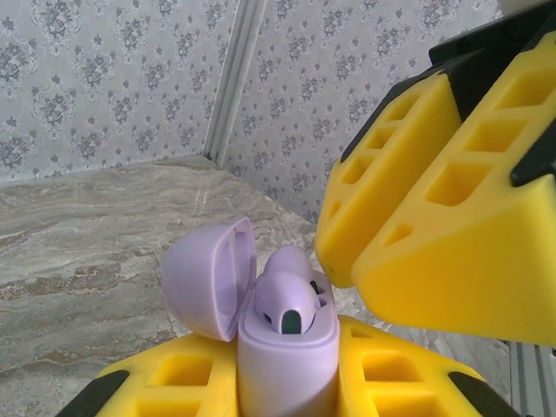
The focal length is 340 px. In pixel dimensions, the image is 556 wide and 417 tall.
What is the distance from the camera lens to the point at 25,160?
52.2 cm

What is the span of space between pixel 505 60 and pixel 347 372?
0.097 metres

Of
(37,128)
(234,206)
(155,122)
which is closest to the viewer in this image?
(37,128)

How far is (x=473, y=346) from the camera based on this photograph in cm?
51.8

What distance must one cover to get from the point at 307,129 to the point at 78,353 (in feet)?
1.889

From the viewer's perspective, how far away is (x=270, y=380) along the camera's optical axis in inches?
2.38

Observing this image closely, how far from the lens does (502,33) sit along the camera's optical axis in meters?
0.096

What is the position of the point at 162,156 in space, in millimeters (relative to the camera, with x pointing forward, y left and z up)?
(755, 265, 116)

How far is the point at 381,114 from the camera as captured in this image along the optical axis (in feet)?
0.362

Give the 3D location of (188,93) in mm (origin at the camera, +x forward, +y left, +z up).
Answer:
(730, 201, 248)

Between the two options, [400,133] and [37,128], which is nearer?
[400,133]

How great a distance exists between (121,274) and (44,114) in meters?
0.294

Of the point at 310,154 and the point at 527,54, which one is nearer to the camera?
the point at 527,54

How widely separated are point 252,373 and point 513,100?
0.249 feet

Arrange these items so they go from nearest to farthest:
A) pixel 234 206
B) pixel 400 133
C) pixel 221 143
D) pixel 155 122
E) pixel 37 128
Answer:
1. pixel 400 133
2. pixel 37 128
3. pixel 234 206
4. pixel 155 122
5. pixel 221 143

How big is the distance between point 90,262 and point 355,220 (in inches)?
16.34

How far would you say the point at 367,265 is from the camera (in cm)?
7.0

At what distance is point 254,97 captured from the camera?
789 millimetres

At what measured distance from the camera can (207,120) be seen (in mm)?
816

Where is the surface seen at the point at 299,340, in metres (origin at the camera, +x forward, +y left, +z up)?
(0.061, -0.003, -0.024)

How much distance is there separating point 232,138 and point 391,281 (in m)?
0.819

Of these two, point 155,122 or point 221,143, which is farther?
point 221,143

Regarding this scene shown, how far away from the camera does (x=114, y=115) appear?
1.996 ft
